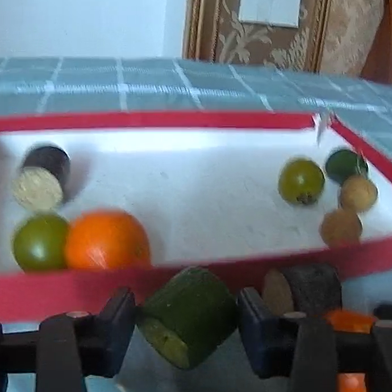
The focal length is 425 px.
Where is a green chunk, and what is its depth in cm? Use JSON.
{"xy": [190, 322], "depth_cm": 13.3}
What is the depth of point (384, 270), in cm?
25.0
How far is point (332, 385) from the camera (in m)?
0.069
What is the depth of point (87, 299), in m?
0.184
